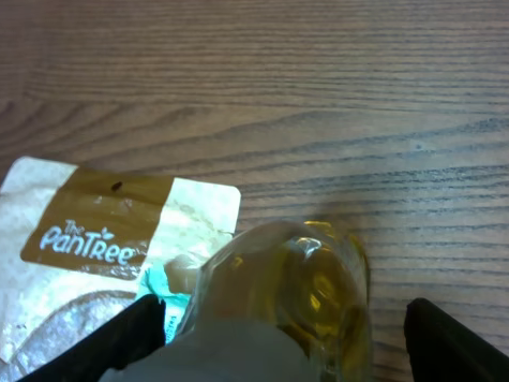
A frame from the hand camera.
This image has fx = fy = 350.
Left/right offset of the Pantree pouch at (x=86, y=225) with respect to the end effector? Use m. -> For the Pantree pouch at (x=86, y=225): 0.122m to the left.
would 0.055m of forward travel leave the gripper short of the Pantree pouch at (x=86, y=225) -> yep
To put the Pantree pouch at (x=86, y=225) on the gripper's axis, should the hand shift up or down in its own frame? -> To aim directly at the Pantree pouch at (x=86, y=225), the end effector must shift, in its own frame, down.
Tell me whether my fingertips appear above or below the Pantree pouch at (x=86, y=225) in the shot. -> The fingertips appear below the Pantree pouch at (x=86, y=225) in the shot.
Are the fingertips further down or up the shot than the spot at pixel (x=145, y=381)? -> In the shot, the fingertips appear further up.
